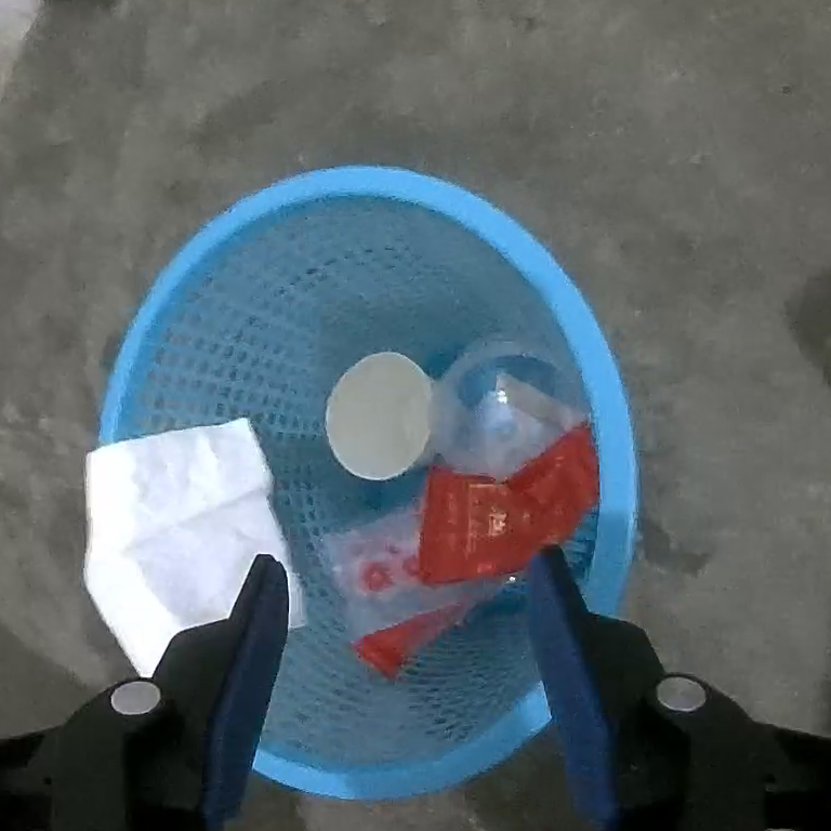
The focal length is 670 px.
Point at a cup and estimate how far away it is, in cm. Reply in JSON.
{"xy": [380, 417], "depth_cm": 38.7}
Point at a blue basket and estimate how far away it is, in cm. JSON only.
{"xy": [194, 366], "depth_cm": 33.2}
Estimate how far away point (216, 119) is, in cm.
61.4
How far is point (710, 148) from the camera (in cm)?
39.4
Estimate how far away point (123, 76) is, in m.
0.714
